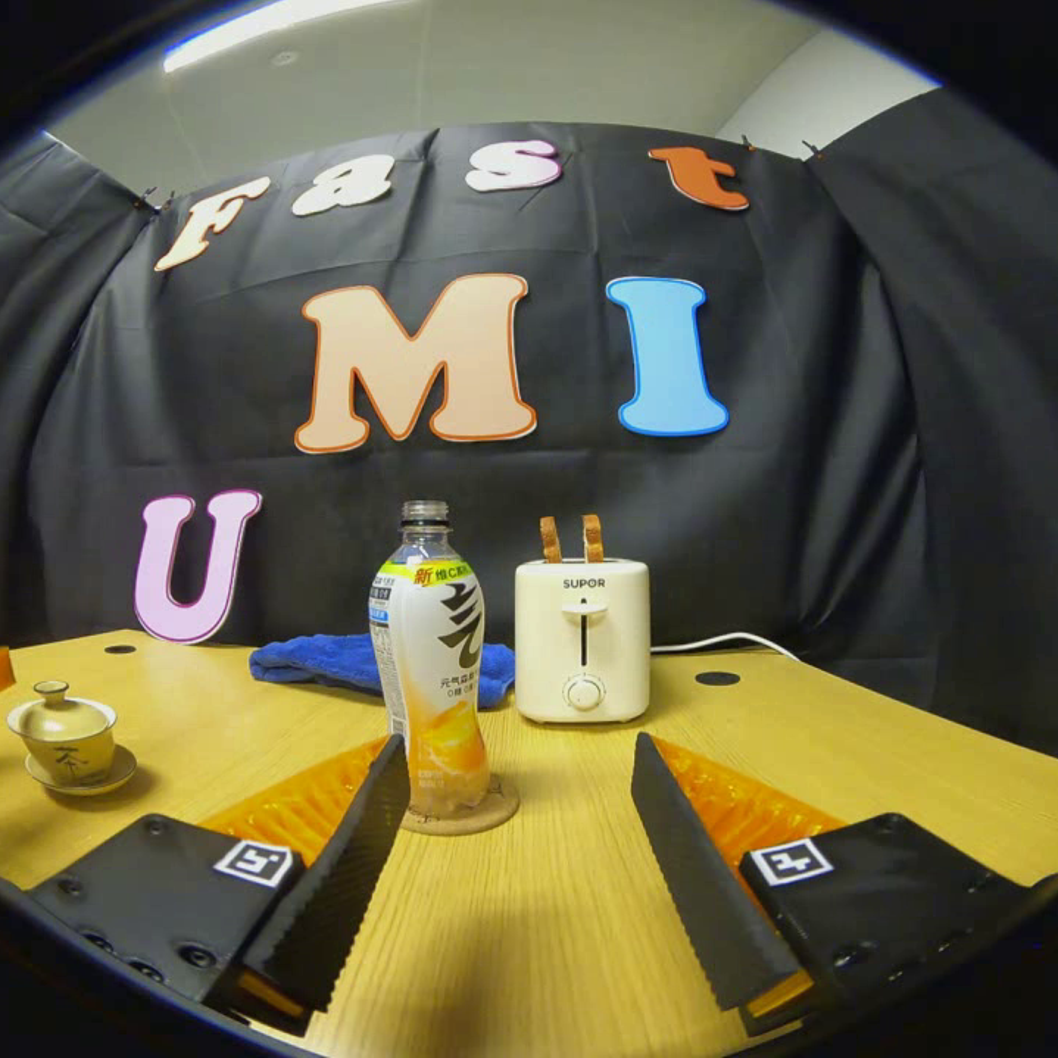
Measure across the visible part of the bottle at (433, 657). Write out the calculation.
True size ≈ 5.3 cm
Edges: (377, 660), (480, 656)
Size in the image = √((480 − 377)² + (660 − 656)²) = 103 px
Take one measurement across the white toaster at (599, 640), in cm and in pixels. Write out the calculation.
True size ≈ 11.6 cm
Edges: (515, 640), (649, 640)
Size in the image = 649 − 515 = 134 px
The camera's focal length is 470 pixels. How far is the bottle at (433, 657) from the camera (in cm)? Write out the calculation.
Distance = focal length × true size ÷ size in the image = 470 × 5.3 ÷ 103 = 24.2 cm
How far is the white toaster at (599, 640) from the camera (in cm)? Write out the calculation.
Distance = focal length × true size ÷ size in the image = 470 × 11.6 ÷ 134 = 40.7 cm
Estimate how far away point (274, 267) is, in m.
0.640
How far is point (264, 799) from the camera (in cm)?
8.5
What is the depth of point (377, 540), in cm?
64.5
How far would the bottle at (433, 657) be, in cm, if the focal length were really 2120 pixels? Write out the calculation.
Distance = focal length × true size ÷ size in the image = 2120 × 5.3 ÷ 103 = 109.1 cm
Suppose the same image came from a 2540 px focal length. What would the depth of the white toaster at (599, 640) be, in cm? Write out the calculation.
Distance = focal length × true size ÷ size in the image = 2540 × 11.6 ÷ 134 = 219.9 cm
